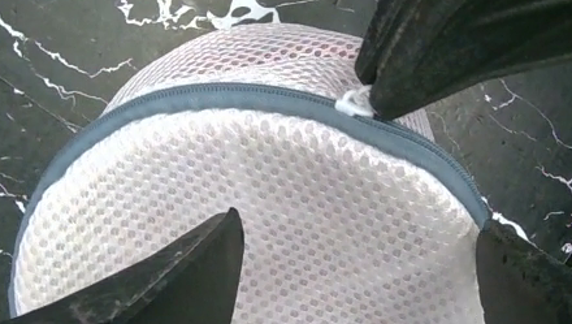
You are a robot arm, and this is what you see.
Find how much deeper point (385, 258) is than point (562, 303) in this image.
[a] 7.2 cm [b] 11.0 cm
a
What is the distance between the camera and point (566, 91)?
[a] 20.7 cm [b] 31.5 cm [c] 47.9 cm
b
Checking: how far is point (141, 184) from my camera right now?
[a] 35.6 cm [b] 16.2 cm [c] 3.4 cm [d] 7.4 cm
b
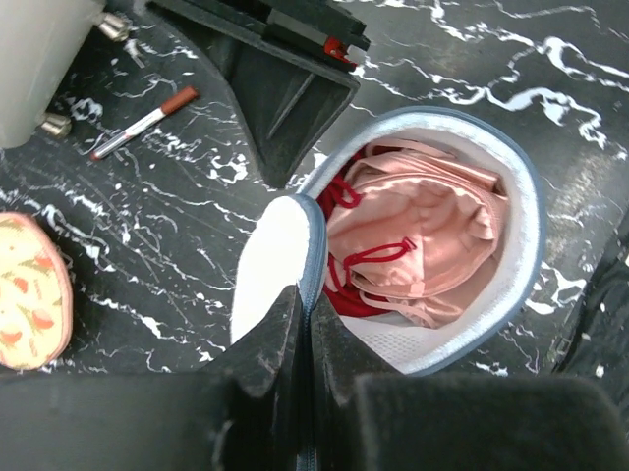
Find how much deeper point (147, 151) is than point (475, 274) in this image.
[a] 4.1 cm [b] 6.9 cm [c] 11.7 cm [d] 19.8 cm
d
What is the distance between the camera and point (526, 183)?
[a] 68.4 cm [b] 12.4 cm [c] 38.7 cm [d] 21.9 cm
d
Checking: how far is point (319, 125) from my camera right now?
[a] 21.9 cm [b] 44.9 cm [c] 92.3 cm [d] 189.5 cm
a
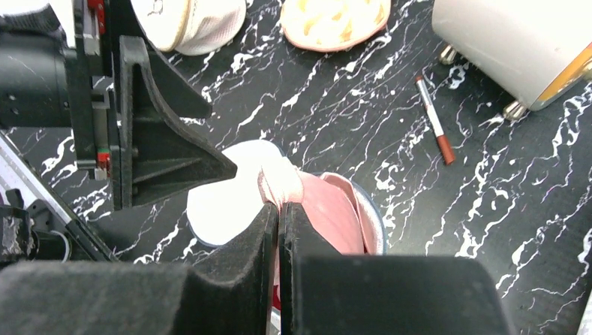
Find how much deeper point (468, 198) is than point (560, 75) in this image.
[a] 3.6 cm [b] 10.5 cm [c] 2.1 cm [d] 6.1 cm
b
What is the distance between the camera and point (499, 200)?
[a] 41.5 cm [b] 79.9 cm
a
Checking: how far is point (504, 262) from my camera right now?
[a] 39.0 cm [b] 20.8 cm [c] 73.1 cm [d] 137.0 cm
a
